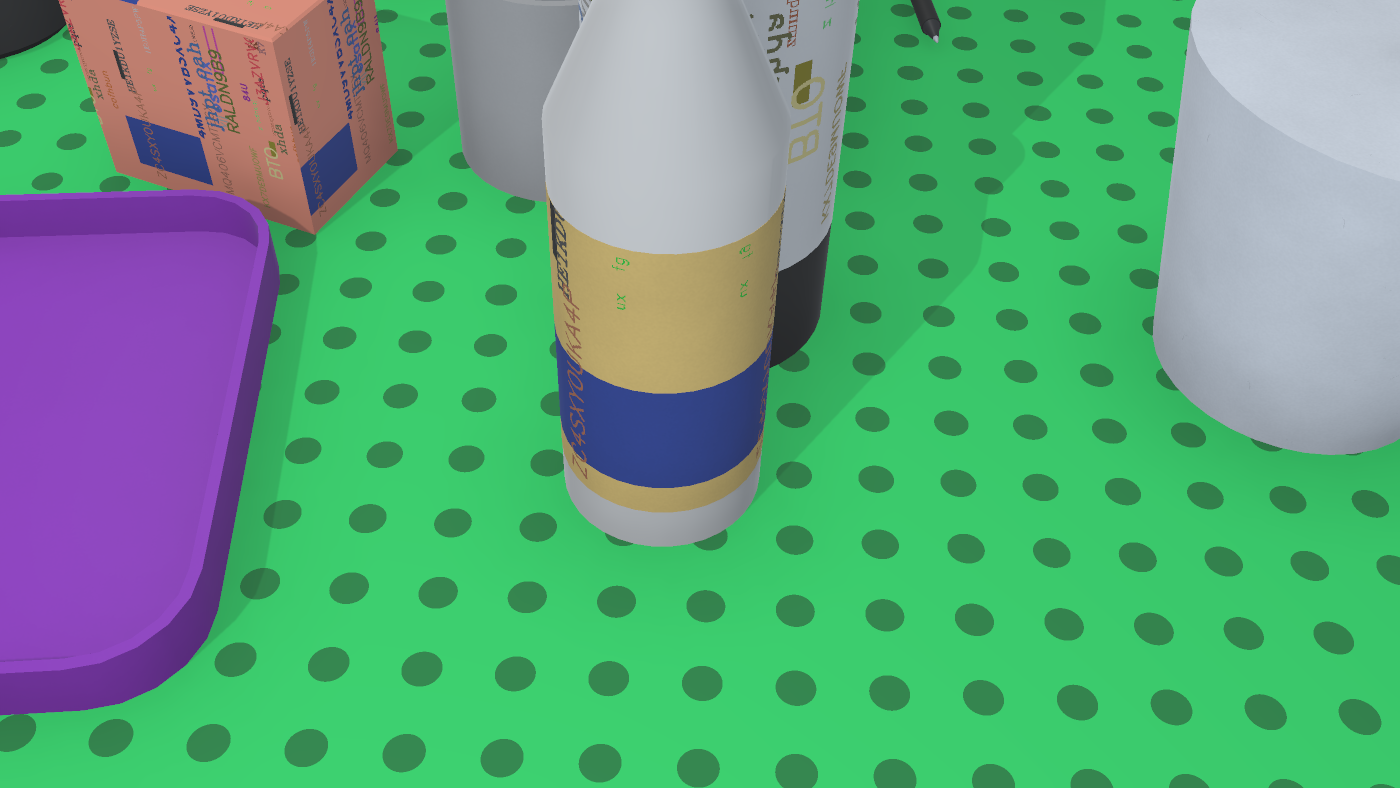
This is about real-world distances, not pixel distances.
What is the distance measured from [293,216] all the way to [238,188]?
0.02 metres

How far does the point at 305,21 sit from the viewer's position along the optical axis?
0.43 m

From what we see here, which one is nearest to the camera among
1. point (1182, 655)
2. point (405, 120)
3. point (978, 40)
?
point (1182, 655)

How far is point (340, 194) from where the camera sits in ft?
1.57

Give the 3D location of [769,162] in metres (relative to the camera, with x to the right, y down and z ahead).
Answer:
(0.015, -0.051, 0.303)

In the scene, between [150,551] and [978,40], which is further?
[978,40]

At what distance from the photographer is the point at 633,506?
371mm

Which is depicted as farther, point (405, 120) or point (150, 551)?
point (405, 120)

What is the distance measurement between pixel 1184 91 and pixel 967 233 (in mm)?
111

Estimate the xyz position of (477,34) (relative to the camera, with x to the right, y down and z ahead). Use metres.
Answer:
(-0.072, -0.117, 0.449)

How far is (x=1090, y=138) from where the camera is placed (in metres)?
0.52

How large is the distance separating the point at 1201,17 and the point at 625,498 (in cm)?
20.4

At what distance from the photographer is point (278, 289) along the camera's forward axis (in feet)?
1.48

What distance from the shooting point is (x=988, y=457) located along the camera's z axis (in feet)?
1.34

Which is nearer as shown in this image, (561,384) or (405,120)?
(561,384)

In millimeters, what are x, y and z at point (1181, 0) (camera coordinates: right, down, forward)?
(208, -170, 598)

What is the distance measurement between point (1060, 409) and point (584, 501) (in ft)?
0.49

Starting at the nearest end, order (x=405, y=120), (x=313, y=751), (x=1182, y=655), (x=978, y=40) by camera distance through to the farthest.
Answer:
(x=313, y=751) < (x=1182, y=655) < (x=405, y=120) < (x=978, y=40)

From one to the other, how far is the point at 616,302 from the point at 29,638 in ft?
0.58

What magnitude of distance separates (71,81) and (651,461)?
1.047 feet

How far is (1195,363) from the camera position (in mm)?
416

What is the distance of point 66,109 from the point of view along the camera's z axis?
1.700 ft

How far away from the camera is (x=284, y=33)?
0.42 m
